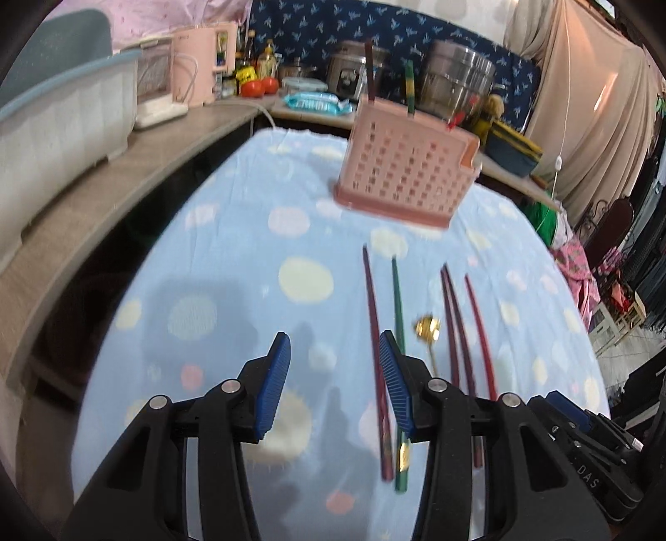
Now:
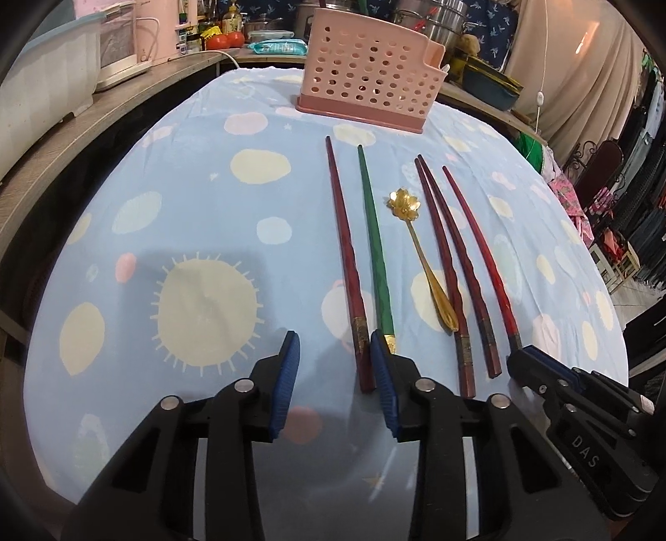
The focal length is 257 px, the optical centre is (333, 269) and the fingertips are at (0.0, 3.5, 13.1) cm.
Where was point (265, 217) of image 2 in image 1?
[314, 342]
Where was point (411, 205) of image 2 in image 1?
[434, 332]
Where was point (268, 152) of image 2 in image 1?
[312, 263]
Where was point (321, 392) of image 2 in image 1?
[353, 482]
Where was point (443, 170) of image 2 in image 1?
[464, 281]
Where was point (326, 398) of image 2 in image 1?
[357, 486]
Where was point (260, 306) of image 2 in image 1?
[314, 421]
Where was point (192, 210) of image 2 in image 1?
[249, 328]
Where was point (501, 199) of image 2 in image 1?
[511, 303]
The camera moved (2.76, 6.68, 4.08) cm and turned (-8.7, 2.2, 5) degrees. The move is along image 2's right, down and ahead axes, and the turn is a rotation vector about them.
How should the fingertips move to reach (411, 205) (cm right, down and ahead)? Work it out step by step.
In image 1: (434, 332)
Lens distortion: too large to triangulate
Depth ≈ 18.9 cm
Right of the camera ≈ 6.0 cm
Down from the camera ≈ -5.0 cm
From the fingertips = (right, down, depth) − fingertips = (6.0, -5.0, 18.9) − (0.0, 3.5, 13.1) = (6.0, -8.5, 5.8) cm
Between the fingers? no
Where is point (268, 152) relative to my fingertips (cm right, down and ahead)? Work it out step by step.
In image 1: (312, 263)
Lens distortion: too large to triangulate
Depth ≈ 21.5 cm
Right of the camera ≈ -6.0 cm
Down from the camera ≈ -10.9 cm
From the fingertips = (right, down, depth) − fingertips = (-6.0, -10.9, 21.5) − (0.0, 3.5, 13.1) = (-6.0, -14.4, 8.4) cm
Between the fingers? no
